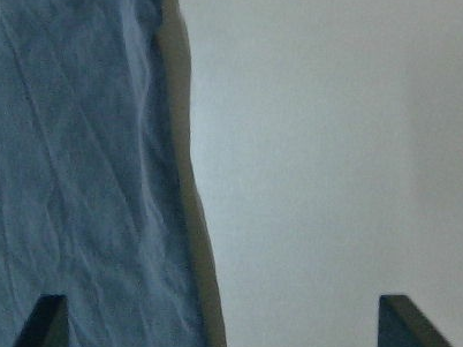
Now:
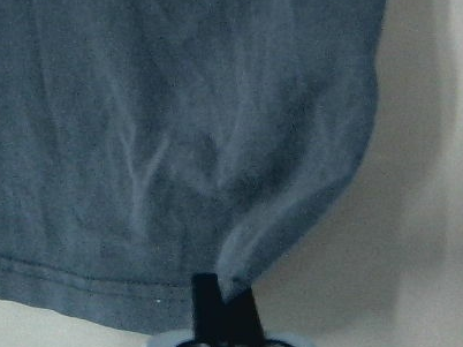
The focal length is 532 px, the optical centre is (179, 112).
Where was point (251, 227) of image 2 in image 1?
out of view
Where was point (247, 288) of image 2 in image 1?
out of view
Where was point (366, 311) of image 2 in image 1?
out of view
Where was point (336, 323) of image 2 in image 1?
out of view
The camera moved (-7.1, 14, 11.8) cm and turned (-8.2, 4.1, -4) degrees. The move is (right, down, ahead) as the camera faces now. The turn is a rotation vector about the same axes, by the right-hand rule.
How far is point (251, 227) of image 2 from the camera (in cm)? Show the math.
In image 1: out of view, so can't triangulate
Depth by eye ≈ 17.6 cm
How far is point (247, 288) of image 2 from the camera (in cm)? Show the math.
In image 1: out of view, so can't triangulate
Depth by eye ≈ 14.1 cm
